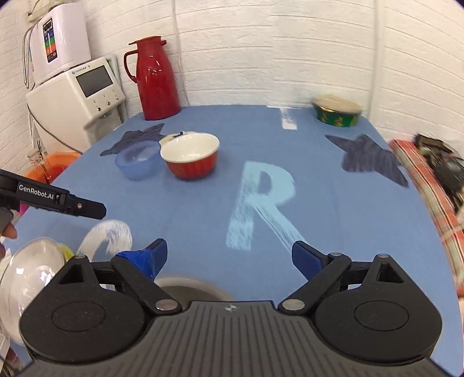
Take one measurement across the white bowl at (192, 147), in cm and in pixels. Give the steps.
Physical span: about 10.9 cm
Opposite edges: (160, 152), (219, 143)
Span in pixels = sqrt((219 - 160)^2 + (152 - 143)^2) = 60 px
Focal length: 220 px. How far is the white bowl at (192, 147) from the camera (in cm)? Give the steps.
Distance = focal length * physical span / span in pixels = 220 * 10.9 / 60 = 40.0 cm
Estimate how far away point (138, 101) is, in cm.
79.5
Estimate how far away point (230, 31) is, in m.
0.569
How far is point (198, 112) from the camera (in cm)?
69.7
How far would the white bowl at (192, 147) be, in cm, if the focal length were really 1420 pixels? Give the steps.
Distance = focal length * physical span / span in pixels = 1420 * 10.9 / 60 = 258.0 cm
